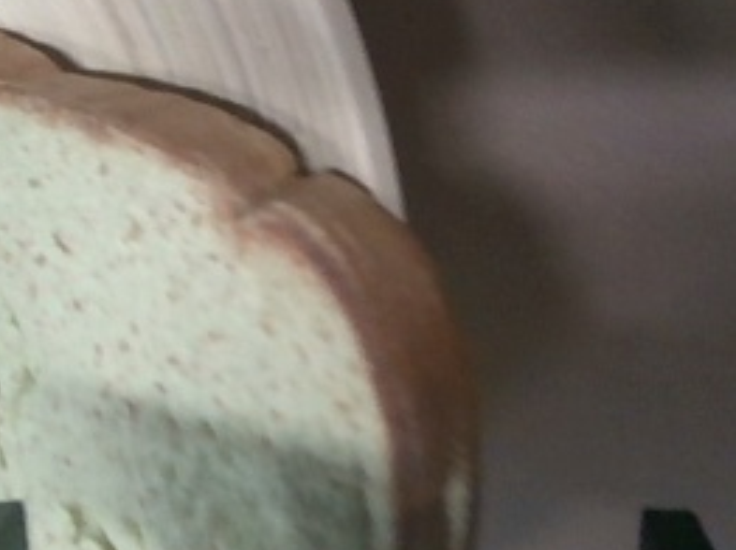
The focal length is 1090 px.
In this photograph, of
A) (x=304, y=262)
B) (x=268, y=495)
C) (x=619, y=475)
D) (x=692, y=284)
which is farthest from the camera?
(x=619, y=475)

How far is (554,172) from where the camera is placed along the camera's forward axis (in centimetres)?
19.4

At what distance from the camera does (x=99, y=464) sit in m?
0.196

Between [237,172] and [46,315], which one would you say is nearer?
[237,172]

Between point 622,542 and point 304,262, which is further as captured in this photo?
point 622,542

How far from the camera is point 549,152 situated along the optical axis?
193mm

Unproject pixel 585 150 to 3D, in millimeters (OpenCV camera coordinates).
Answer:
(39, -22, 189)

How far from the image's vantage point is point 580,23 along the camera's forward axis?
0.594 ft

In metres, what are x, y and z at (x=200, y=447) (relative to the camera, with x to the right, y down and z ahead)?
(-0.026, 0.026, 0.174)

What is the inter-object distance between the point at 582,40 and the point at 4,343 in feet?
0.390

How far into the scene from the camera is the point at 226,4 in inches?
6.88

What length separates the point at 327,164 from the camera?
164mm

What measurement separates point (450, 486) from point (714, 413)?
7.0 cm

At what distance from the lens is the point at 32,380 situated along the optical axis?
203mm

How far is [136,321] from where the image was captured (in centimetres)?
17.6

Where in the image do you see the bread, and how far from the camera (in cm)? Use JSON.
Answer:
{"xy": [155, 394], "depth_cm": 17.8}

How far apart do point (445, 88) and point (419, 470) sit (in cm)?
7.8

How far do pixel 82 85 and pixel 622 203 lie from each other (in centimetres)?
9.6
